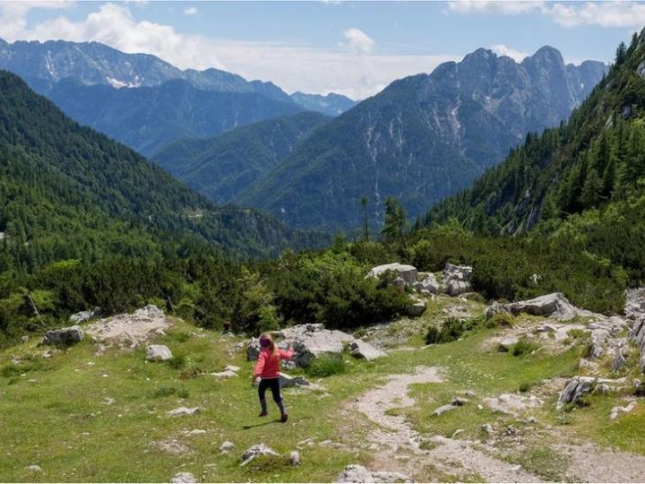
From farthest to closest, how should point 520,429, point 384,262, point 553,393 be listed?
1. point 384,262
2. point 553,393
3. point 520,429

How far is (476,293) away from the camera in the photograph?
147ft

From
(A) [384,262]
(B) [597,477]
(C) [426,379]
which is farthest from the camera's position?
(A) [384,262]

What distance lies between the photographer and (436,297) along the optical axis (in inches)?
1740

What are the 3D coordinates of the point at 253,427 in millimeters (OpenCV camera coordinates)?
(-2144, 5789, 18550)

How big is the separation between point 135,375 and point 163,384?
2.25m

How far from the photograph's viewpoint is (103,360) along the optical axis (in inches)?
1143

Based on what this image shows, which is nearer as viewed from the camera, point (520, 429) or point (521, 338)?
point (520, 429)

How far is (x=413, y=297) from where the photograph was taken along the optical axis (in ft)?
141

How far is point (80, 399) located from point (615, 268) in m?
41.0

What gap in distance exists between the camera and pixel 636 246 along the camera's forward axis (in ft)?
160

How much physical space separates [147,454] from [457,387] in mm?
12688

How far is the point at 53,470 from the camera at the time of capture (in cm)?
1516

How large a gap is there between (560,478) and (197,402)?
13127 millimetres

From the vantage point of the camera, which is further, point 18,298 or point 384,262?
point 384,262

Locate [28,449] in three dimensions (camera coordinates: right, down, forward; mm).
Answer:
(-8081, 5717, 16819)

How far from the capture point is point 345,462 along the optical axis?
48.9 feet

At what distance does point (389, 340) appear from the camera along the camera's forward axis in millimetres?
37178

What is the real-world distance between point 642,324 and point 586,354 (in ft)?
8.25

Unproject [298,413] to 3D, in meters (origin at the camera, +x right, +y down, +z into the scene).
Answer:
(-0.79, 5.81, 20.09)

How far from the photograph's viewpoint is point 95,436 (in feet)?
59.6

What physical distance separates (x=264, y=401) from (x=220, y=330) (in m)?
22.2
